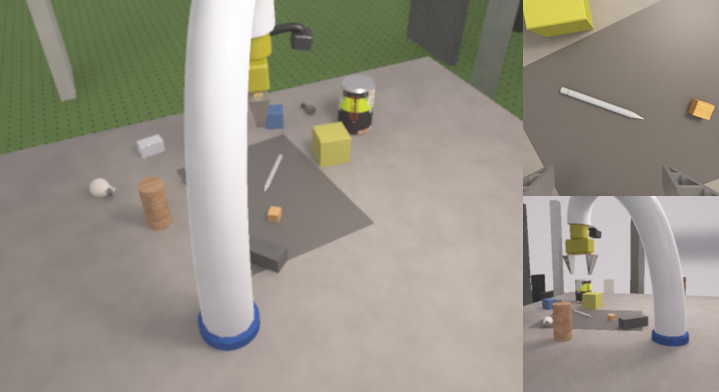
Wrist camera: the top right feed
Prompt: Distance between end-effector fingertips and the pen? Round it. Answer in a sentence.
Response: It measures 14 centimetres.

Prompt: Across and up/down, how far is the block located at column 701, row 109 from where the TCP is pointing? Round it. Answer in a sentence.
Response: Translate 11 centimetres right and 1 centimetre up.

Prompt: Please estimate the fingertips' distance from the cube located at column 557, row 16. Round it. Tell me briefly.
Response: Close to 15 centimetres.

